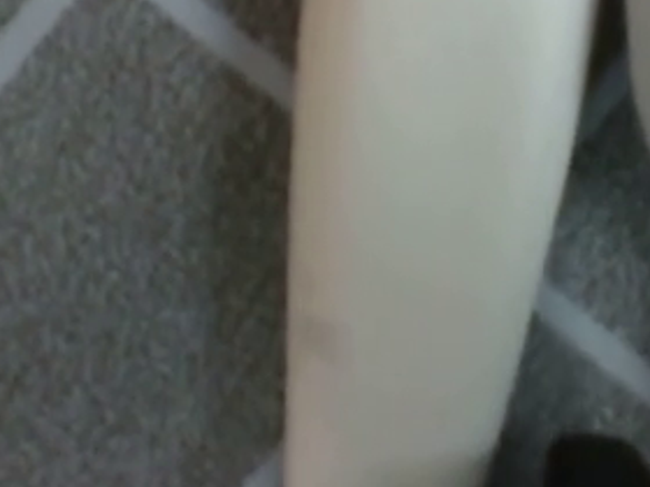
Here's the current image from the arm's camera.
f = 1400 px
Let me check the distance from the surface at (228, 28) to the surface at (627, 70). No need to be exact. 3 cm
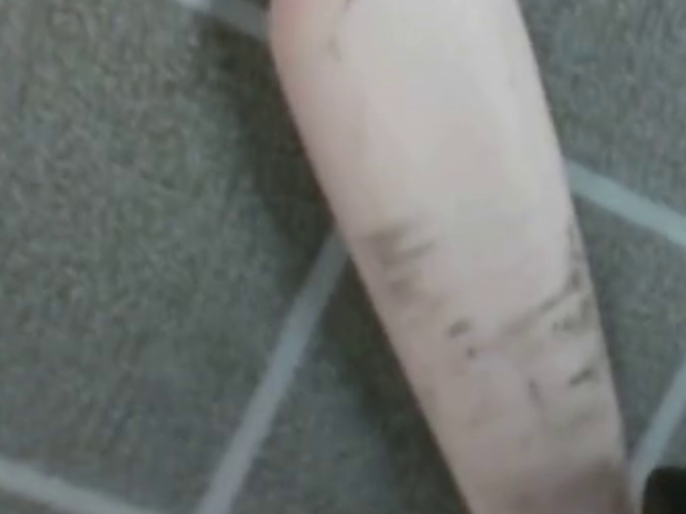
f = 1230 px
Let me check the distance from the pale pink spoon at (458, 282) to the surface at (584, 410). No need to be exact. 2 cm
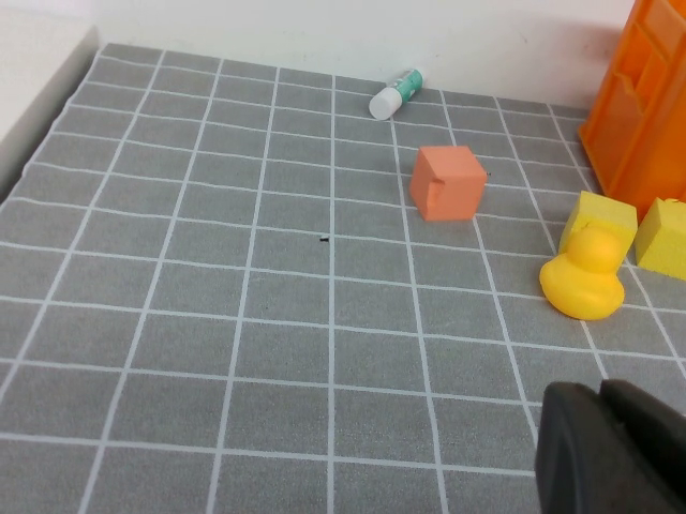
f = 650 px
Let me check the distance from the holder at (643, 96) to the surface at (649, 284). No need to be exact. 13 cm
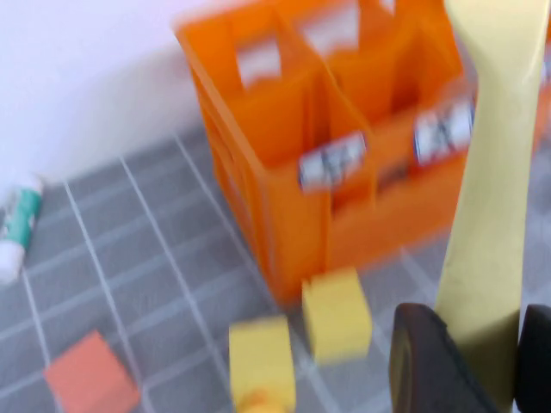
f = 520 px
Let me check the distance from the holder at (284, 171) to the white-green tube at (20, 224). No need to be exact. 24 cm
